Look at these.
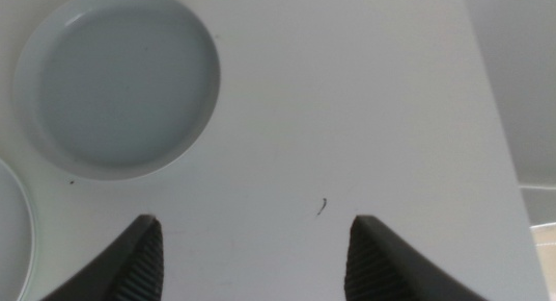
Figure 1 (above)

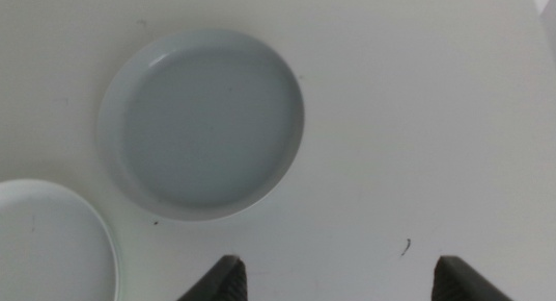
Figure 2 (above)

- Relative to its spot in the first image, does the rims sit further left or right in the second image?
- right
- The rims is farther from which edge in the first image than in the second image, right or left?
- right
